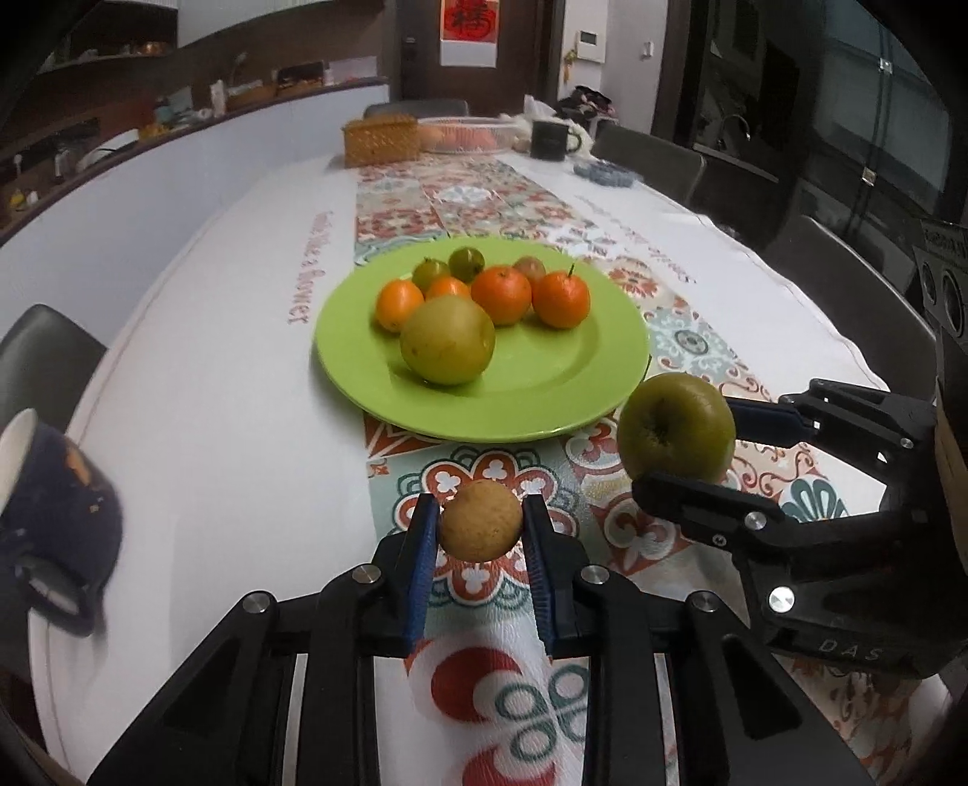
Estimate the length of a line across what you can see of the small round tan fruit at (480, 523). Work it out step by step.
Real size: about 2.7 cm
Edges: (475, 563), (487, 478)
Apparent size = sqrt((487 - 475)^2 + (563 - 478)^2) = 86 px
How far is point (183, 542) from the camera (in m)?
0.141
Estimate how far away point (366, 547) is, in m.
0.152
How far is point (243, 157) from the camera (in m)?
1.180
